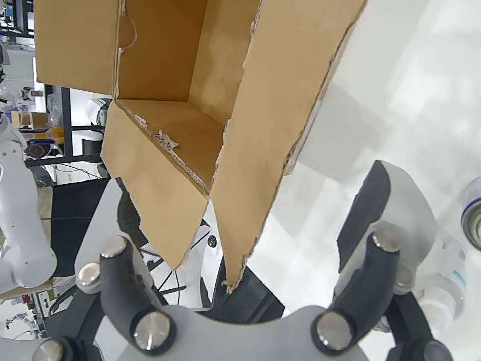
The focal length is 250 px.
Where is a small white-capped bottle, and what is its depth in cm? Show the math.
Location: (442, 293)
Edges: (422, 285), (466, 291)
Apparent size = sqrt((466 - 422)^2 + (291 - 285)^2) = 44 px
Real size: about 3.4 cm
Distance from the camera = focal length * real size / apparent size = 250 * 3.4 / 44 = 19.3 cm
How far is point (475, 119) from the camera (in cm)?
22.0
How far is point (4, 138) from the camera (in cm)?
49.7
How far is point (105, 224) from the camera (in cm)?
9.1
